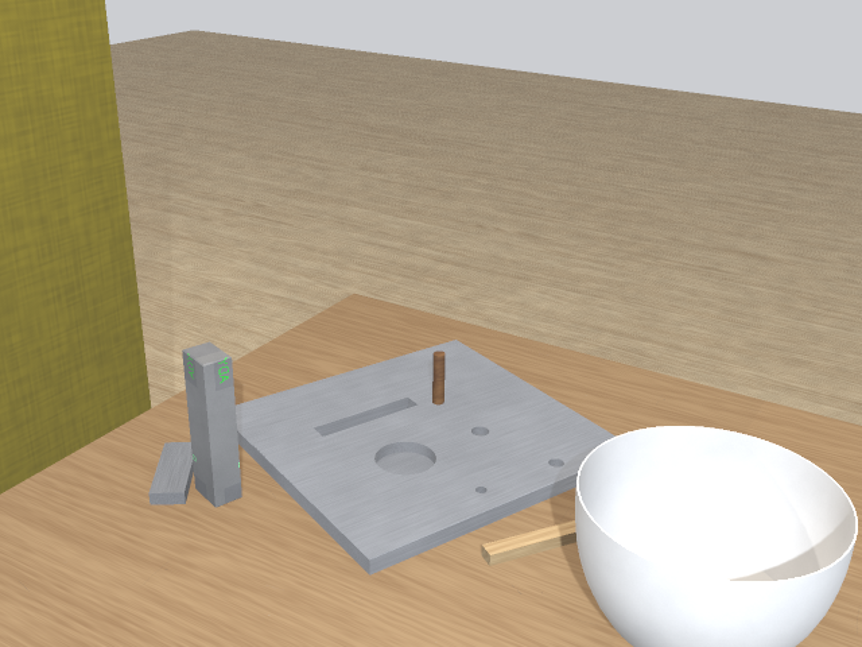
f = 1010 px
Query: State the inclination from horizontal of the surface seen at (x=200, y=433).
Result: 90°
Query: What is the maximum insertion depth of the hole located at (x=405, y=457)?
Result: 8 mm
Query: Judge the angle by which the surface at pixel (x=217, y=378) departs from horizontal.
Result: 90°
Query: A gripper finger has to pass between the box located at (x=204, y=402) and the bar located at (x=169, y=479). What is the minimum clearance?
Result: 4 mm
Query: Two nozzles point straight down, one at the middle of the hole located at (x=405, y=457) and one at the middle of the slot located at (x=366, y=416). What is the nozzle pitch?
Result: 63 mm
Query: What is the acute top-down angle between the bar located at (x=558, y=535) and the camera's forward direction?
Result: 66°
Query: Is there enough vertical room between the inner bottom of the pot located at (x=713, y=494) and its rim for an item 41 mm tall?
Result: yes
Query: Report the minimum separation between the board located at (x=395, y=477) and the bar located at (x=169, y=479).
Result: 28 mm
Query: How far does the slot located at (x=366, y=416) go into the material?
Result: 10 mm
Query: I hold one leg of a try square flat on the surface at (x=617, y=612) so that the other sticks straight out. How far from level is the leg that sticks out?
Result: 20°
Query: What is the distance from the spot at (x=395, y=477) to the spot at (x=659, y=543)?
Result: 173 mm
